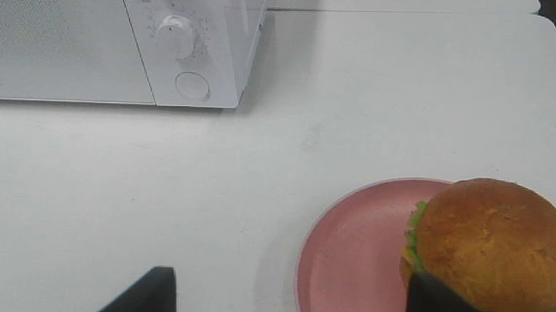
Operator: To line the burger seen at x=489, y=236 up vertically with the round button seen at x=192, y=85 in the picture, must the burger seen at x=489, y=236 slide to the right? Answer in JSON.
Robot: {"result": "no"}
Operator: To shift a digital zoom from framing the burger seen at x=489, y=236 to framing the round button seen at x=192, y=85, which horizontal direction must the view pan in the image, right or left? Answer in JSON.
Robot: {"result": "left"}
